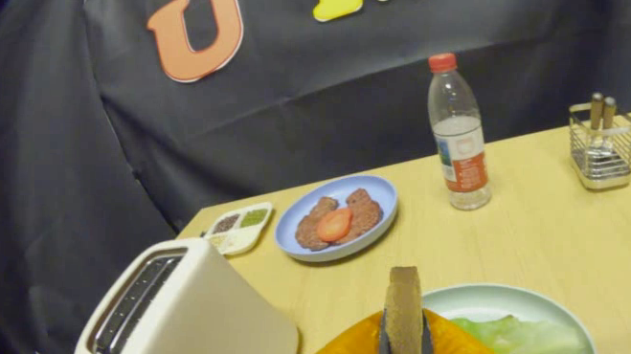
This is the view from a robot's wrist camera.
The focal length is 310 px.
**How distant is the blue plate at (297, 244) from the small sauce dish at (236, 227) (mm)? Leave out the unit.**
192

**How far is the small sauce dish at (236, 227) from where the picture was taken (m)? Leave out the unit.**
0.612

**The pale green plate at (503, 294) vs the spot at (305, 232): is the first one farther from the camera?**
no

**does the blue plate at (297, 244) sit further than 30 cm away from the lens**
yes

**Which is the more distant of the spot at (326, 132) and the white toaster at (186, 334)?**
spot at (326, 132)

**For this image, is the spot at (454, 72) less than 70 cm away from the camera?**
yes

